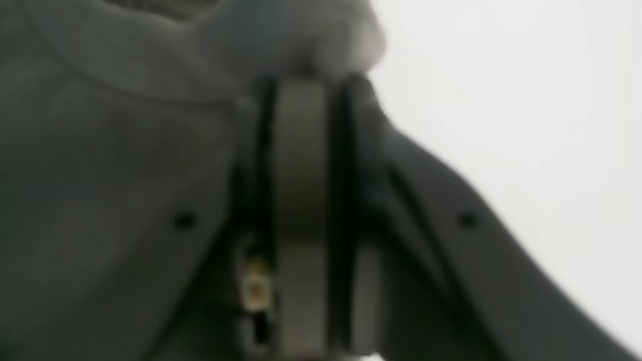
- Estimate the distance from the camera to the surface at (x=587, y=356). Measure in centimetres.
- About 6.3cm.
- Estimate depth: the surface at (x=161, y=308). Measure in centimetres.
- About 7.1cm.
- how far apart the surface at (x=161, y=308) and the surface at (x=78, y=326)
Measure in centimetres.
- About 0.8cm.
